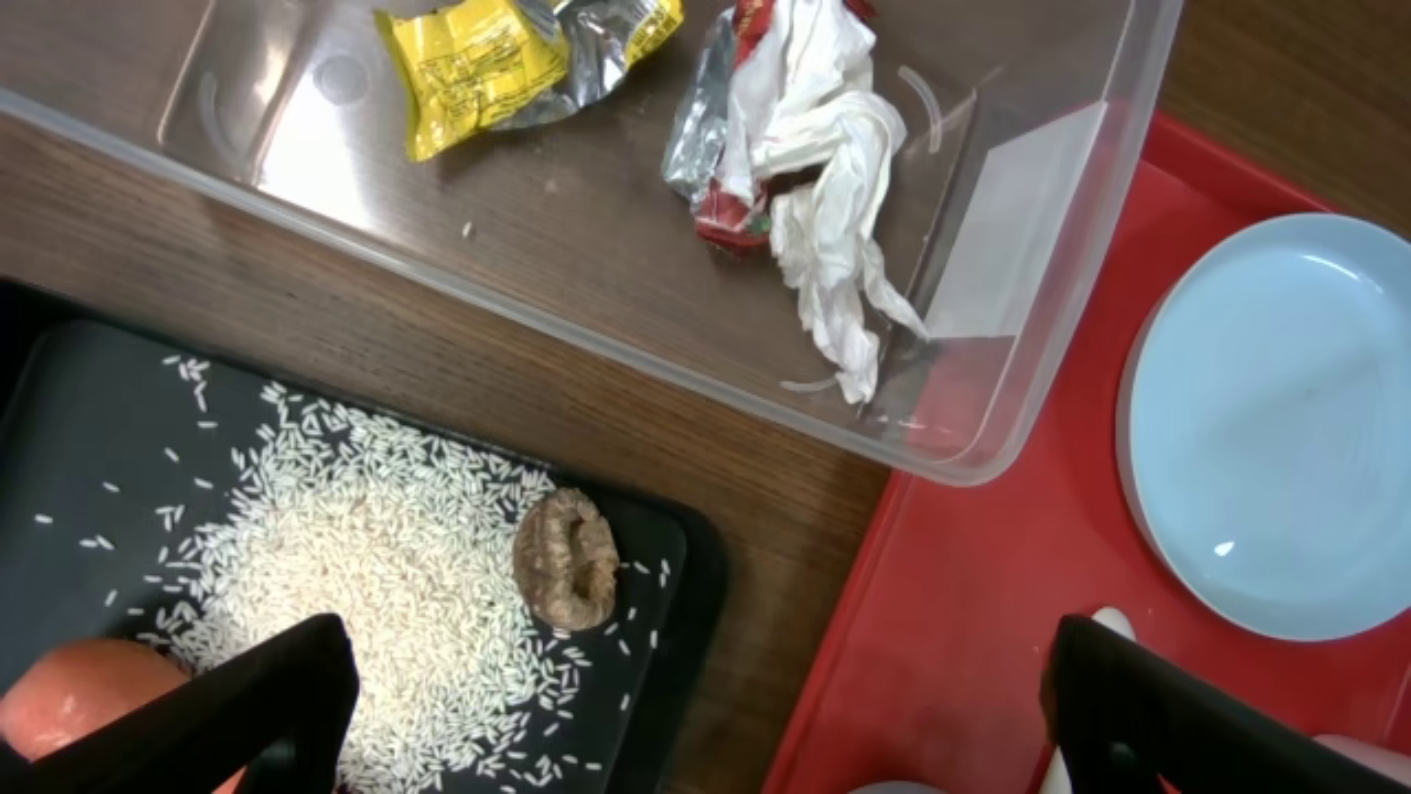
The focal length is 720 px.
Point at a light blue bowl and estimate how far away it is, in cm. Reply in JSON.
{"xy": [1266, 389], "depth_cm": 32.5}
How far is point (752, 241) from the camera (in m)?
0.261
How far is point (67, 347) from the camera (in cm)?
25.3
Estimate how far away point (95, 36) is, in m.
0.256
